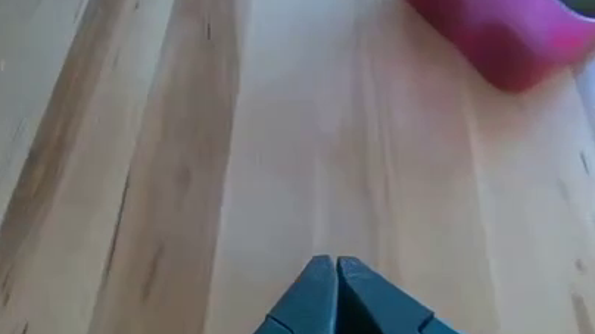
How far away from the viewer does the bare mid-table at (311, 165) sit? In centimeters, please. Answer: 24.2 cm
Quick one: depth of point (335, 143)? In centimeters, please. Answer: 25.3 cm
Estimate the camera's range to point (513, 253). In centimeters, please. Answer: 24.1 cm
